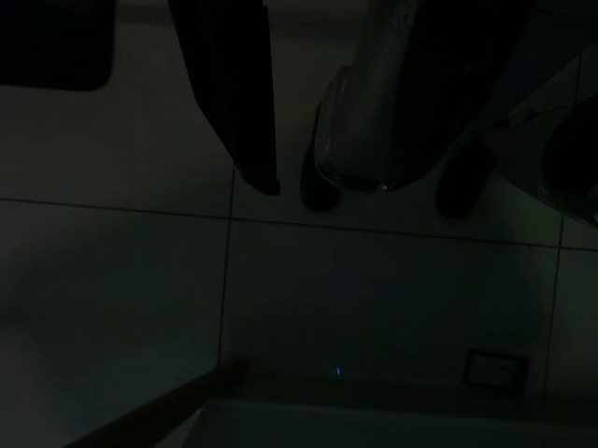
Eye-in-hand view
The point at (97, 88) sits 631 mm from the camera.
The point at (519, 245) sits 631 mm from the camera.
The point at (532, 357) sits 633 mm from the camera.
The point at (210, 360) sits 648 mm from the camera.
The point at (484, 357) sits 635 mm from the camera.
The point at (533, 253) sits 632 mm from the camera.
The point at (553, 390) is at a depth of 632 mm.
The segment joining the point at (519, 245) and the point at (532, 357) has a length of 198 mm.
